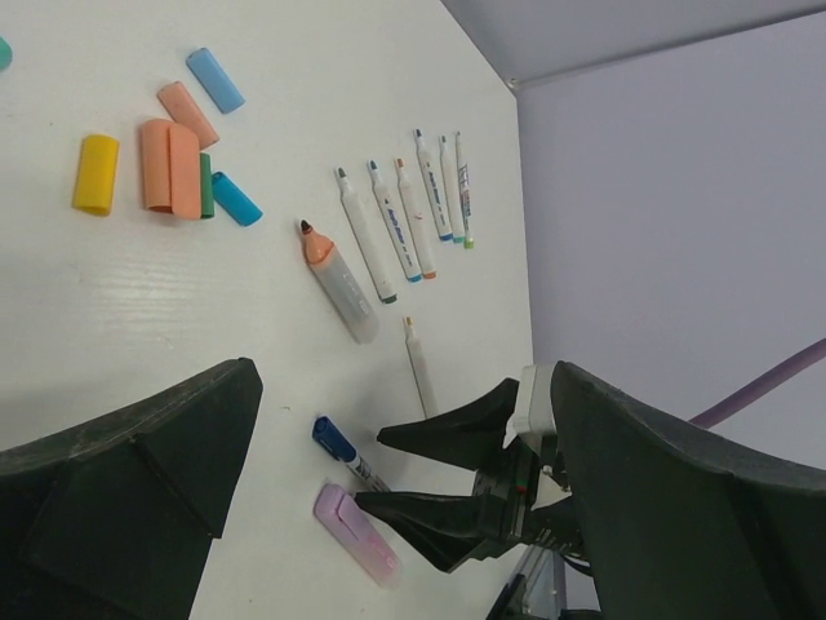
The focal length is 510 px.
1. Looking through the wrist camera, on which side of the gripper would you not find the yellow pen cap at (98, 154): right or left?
right
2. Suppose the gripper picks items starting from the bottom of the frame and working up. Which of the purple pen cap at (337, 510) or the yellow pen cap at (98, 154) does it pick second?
the yellow pen cap
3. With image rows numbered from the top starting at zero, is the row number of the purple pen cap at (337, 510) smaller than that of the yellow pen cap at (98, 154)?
no
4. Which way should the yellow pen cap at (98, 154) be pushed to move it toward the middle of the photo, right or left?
right
